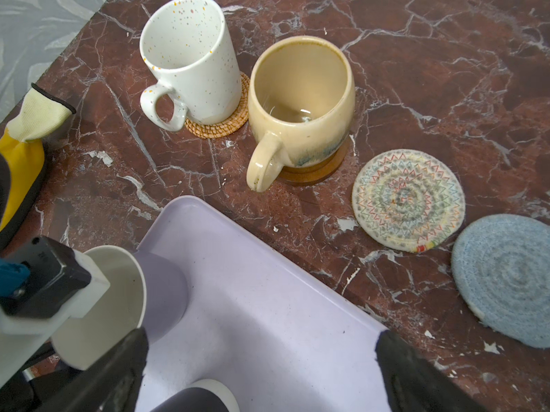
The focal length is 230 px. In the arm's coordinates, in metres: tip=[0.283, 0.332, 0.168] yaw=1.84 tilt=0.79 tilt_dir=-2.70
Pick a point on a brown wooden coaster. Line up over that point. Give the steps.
Brown wooden coaster: pixel (298, 176)
Going straight down, the gripper lands at: (286, 309)
Offset right in the image ≈ 0.019 m
Offset up in the image ≈ 0.132 m
Image right, in the arm's axes = (cos(yaw), sin(yaw)) = (cos(1.84), sin(1.84)) = (-0.266, 0.964)
Image up, in the arm's axes = (-sin(yaw), cos(yaw)) = (-0.964, -0.266)
Move = offset right · image right + offset up · image up = 0.019 · (-0.266, 0.964) + 0.132 · (-0.964, -0.266) = (-0.132, -0.017) m
Goal = tip + move = (0.283, 0.332) + (-0.132, -0.017) = (0.151, 0.315) m
Length of the move = √((-0.132)² + (-0.017)²) = 0.133 m
Lined up to begin with (within 0.02 m)? 0.133 ≥ 0.02, so no
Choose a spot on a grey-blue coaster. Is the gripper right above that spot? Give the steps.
Grey-blue coaster: pixel (520, 269)
Going straight down, the gripper lands at: (286, 309)
Offset right in the image ≈ 0.215 m
Offset up in the image ≈ 0.036 m
Image right, in the arm's axes = (cos(yaw), sin(yaw)) = (cos(1.84), sin(1.84)) = (-0.266, 0.964)
Image up, in the arm's axes = (-sin(yaw), cos(yaw)) = (-0.964, -0.266)
Move = offset right · image right + offset up · image up = 0.215 · (-0.266, 0.964) + 0.036 · (-0.964, -0.266) = (-0.092, 0.198) m
Goal = tip + move = (0.283, 0.332) + (-0.092, 0.198) = (0.191, 0.530) m
Length of the move = √((-0.092)² + 0.198²) = 0.218 m
Lined up (within 0.02 m)? 0.218 ≥ 0.02, so no
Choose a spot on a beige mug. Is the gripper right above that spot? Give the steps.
Beige mug: pixel (302, 80)
Going straight down, the gripper lands at: (286, 309)
Offset right in the image ≈ 0.027 m
Offset up in the image ≈ 0.210 m
Image right, in the arm's axes = (cos(yaw), sin(yaw)) = (cos(1.84), sin(1.84)) = (-0.266, 0.964)
Image up, in the arm's axes = (-sin(yaw), cos(yaw)) = (-0.964, -0.266)
Move = offset right · image right + offset up · image up = 0.027 · (-0.266, 0.964) + 0.210 · (-0.964, -0.266) = (-0.210, -0.030) m
Goal = tip + move = (0.283, 0.332) + (-0.210, -0.030) = (0.073, 0.302) m
Length of the move = √((-0.210)² + (-0.030)²) = 0.212 m
Lined up (within 0.02 m)? 0.212 ≥ 0.02, so no
